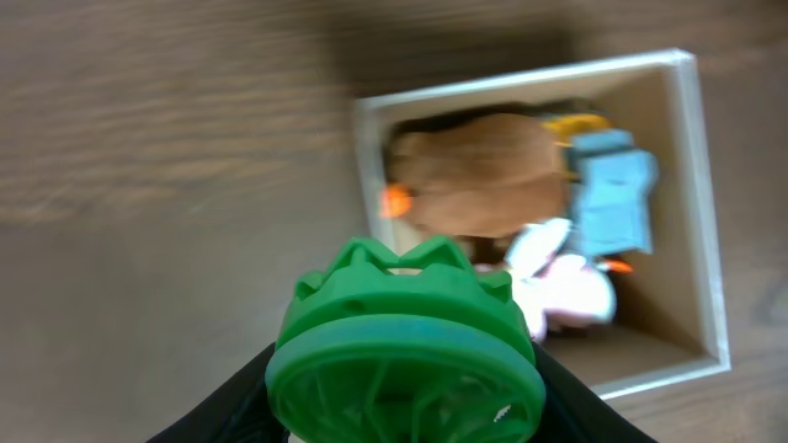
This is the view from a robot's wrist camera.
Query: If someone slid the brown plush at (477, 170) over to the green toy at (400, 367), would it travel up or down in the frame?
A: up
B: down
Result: B
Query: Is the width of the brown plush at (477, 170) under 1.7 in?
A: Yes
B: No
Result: B
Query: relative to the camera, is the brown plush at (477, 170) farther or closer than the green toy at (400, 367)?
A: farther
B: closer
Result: A
